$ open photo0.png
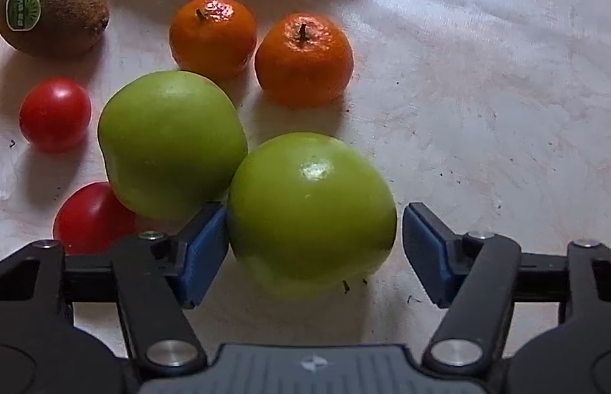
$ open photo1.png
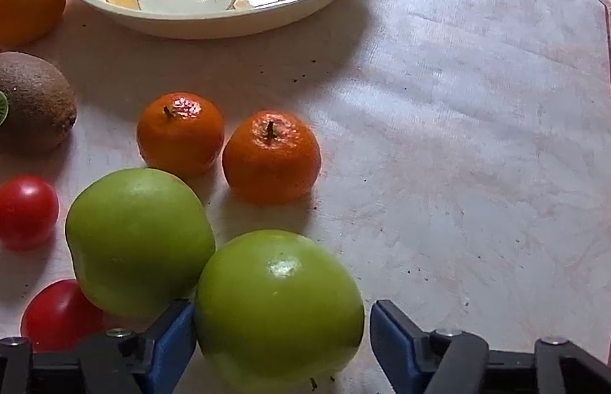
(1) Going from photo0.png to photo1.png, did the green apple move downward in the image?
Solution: Yes.
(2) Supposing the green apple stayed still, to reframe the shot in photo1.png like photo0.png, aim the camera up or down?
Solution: Down.
